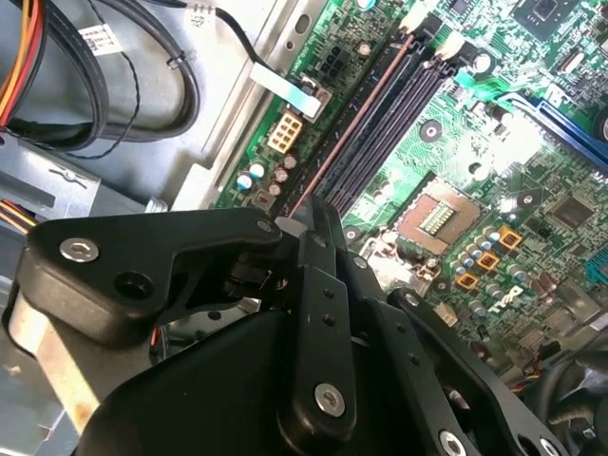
**Question:** How far does the ram seen at (356, 118) lie from the point of view of this shot? Use millimetres. Answer in JSON.
**Answer:** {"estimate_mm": 166}

**Question:** How far does point (210, 351) lie from the point of view of this shot? Use millimetres. Answer in JSON.
**Answer:** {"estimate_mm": 70}

**Question:** How far does point (178, 237) lie from the point of view of this shot? Use millimetres. Answer in JSON.
**Answer:** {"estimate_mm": 86}

**Question:** How far does point (85, 130) lie from the point of view of this shot? Use millimetres. Answer in JSON.
**Answer:** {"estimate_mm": 192}

